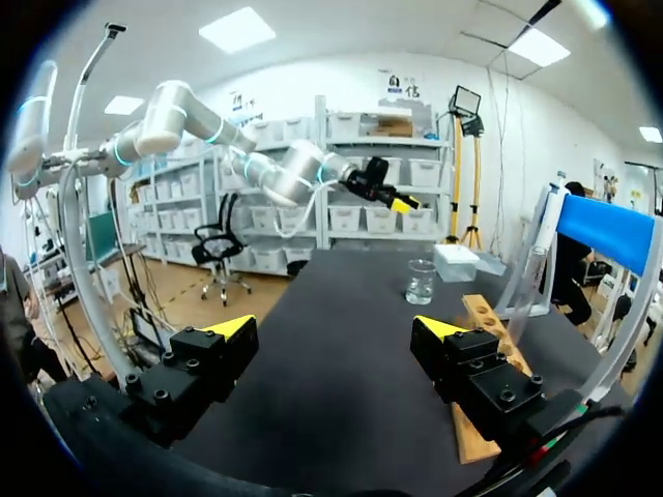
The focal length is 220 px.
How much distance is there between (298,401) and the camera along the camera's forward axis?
222 mm

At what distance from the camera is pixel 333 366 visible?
28.7cm

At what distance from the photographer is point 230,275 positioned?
2.295m

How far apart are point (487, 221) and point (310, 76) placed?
2.707 meters

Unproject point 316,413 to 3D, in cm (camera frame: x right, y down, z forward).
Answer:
(-2.3, 20.7, 20.4)

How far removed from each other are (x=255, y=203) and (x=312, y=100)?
1.403m

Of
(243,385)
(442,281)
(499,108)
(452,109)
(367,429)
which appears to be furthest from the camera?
(499,108)

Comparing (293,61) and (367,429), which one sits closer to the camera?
(367,429)

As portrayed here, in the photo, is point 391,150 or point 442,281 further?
point 391,150

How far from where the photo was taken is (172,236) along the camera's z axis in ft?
8.628

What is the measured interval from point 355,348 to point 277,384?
13.9cm

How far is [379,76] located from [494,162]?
1.651m

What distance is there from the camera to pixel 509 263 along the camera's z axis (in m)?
2.181

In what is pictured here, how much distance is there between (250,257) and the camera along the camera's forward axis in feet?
7.279

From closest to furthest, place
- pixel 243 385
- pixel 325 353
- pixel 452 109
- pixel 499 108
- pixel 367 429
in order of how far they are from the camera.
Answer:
1. pixel 367 429
2. pixel 243 385
3. pixel 325 353
4. pixel 452 109
5. pixel 499 108

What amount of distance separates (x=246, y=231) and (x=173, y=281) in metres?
1.201

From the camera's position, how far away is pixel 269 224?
2047mm

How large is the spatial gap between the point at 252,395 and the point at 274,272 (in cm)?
201.9

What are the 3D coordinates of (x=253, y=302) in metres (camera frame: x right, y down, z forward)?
(-0.735, 0.542, 1.805)

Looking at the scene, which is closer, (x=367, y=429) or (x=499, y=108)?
(x=367, y=429)

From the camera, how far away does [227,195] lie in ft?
6.139

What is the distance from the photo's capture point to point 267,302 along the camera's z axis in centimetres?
181.6

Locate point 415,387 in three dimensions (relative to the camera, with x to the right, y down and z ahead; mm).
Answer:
(108, 196, 232)
